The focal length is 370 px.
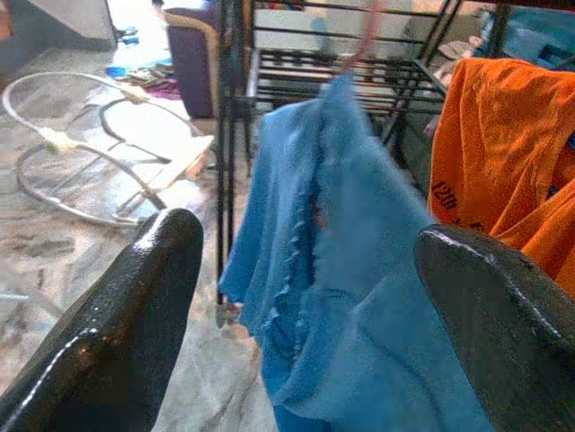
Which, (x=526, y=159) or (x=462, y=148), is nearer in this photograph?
(x=526, y=159)

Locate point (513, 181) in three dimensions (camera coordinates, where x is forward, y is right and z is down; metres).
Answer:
(0.383, 0.237, -0.036)

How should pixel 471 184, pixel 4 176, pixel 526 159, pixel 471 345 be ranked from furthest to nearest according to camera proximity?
pixel 4 176, pixel 471 184, pixel 526 159, pixel 471 345

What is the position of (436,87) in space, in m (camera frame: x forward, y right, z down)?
(0.909, 0.368, -0.319)

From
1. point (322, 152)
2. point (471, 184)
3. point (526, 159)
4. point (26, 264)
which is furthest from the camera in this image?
point (26, 264)

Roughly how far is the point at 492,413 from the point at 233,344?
0.880m

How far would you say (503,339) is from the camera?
0.221 ft

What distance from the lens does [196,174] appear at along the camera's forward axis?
1.135 m

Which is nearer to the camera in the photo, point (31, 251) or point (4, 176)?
point (31, 251)

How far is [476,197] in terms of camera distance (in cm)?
43.5

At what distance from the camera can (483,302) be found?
0.241 ft

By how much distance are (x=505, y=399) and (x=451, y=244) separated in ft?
0.112

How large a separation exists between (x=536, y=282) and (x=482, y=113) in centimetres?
40.3

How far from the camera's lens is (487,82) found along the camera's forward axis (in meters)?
0.398

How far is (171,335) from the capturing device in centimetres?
7.8

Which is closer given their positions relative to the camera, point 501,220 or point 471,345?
point 471,345

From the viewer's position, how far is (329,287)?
26.9 centimetres

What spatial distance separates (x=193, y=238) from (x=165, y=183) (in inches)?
39.50

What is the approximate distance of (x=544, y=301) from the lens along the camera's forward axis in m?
0.062

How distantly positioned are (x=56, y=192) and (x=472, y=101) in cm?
129.7

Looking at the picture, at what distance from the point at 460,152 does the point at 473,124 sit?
0.137ft

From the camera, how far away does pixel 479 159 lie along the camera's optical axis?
1.400ft

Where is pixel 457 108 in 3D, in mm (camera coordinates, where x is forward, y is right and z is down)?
(450, 209, -132)
